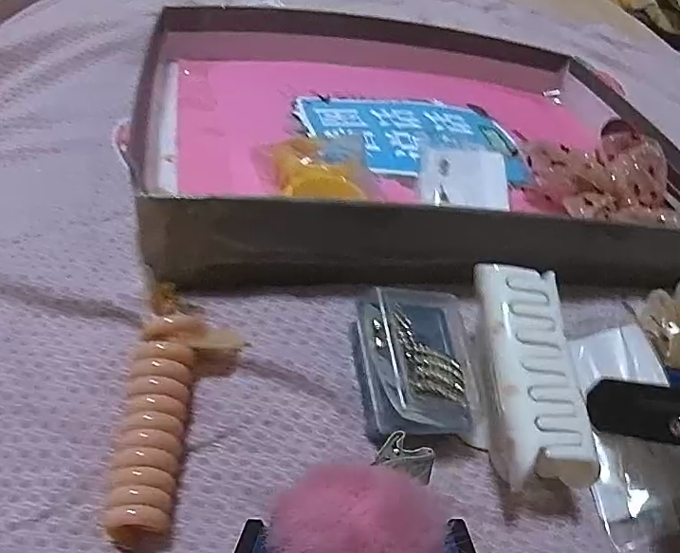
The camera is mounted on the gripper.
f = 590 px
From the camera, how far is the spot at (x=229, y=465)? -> Around 154 mm
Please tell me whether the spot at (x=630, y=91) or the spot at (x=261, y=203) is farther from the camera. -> The spot at (x=630, y=91)
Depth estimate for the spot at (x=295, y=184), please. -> Around 231 mm
